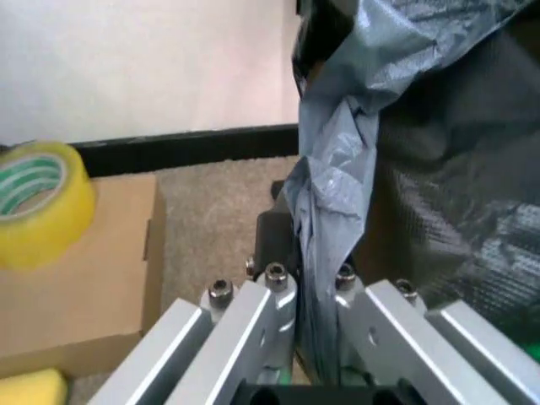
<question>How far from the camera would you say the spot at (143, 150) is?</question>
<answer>0.462 meters</answer>
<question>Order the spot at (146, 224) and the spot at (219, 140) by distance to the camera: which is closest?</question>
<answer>The spot at (146, 224)</answer>
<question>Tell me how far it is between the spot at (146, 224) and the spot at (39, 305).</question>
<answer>0.123 meters</answer>
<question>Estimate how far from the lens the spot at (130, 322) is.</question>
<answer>0.284 meters</answer>
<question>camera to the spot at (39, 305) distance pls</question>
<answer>0.286 meters</answer>
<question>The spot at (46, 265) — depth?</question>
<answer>0.310 meters</answer>
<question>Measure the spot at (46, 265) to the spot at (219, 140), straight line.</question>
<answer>0.278 meters</answer>
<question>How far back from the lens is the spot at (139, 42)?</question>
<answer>0.378 meters</answer>
